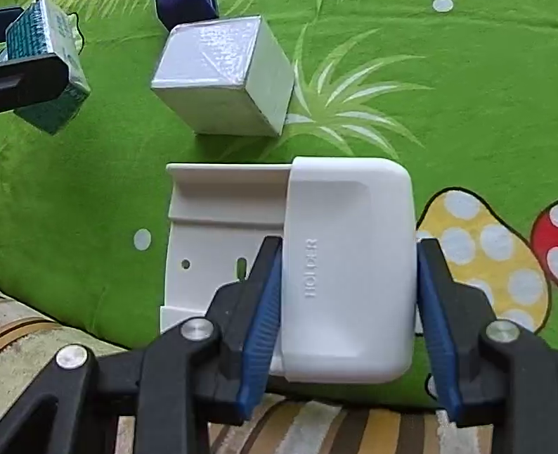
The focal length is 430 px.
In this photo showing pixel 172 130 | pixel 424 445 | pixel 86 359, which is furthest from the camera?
pixel 172 130

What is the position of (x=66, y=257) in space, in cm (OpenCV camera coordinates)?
(-10.8, 2.0, 20.1)

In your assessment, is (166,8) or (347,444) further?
(166,8)

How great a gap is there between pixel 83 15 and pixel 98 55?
5.4cm

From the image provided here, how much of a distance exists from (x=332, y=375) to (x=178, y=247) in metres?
0.071

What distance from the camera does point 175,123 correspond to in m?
0.202

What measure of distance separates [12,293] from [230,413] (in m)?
0.193

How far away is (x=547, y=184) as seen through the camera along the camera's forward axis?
0.138m

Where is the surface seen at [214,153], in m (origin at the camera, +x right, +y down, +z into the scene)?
(-0.029, -0.032, 0.189)

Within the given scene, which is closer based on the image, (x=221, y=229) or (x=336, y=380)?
(x=336, y=380)

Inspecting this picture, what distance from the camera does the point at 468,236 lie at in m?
0.144

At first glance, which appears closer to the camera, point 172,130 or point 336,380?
point 336,380

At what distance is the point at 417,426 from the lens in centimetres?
11.9

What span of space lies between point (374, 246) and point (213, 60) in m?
0.093

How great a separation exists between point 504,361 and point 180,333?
63 millimetres

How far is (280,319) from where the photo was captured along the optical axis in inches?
4.45

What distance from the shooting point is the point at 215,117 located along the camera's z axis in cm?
17.3

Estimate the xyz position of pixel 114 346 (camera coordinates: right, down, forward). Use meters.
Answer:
(-0.072, 0.054, 0.175)

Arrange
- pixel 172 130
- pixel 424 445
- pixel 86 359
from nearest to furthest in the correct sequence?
pixel 86 359 → pixel 424 445 → pixel 172 130

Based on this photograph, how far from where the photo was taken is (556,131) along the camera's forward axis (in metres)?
0.141

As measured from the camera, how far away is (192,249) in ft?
0.491

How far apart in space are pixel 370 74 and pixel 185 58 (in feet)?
0.258

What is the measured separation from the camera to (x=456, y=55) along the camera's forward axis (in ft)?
0.537
